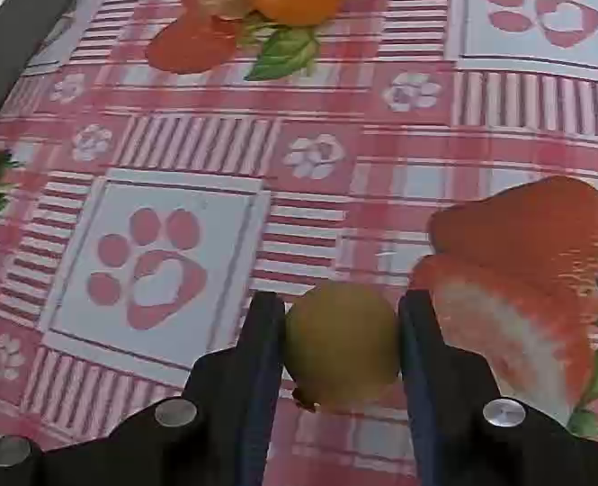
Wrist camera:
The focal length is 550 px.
Question: What is the true 3D distance from the spot at pixel column 200, row 131 to the kiwi @ column 343, row 346?
A. 5.9 cm
B. 24.2 cm
C. 49.1 cm
D. 12.0 cm
Answer: D

Question: Please compute the straight-line distance between the spot at pixel column 397, row 41 and the spot at pixel column 40, row 212.
A. 51.3 cm
B. 15.6 cm
C. 28.3 cm
Answer: B

Question: distance from camera to the spot at pixel column 397, row 41?
A. 10.9 cm
B. 19.6 cm
Answer: B

Question: Find which of the spot at pixel column 137, row 239 and the kiwi @ column 343, row 346 lies farther from the camera.
A. the kiwi @ column 343, row 346
B. the spot at pixel column 137, row 239
Answer: B

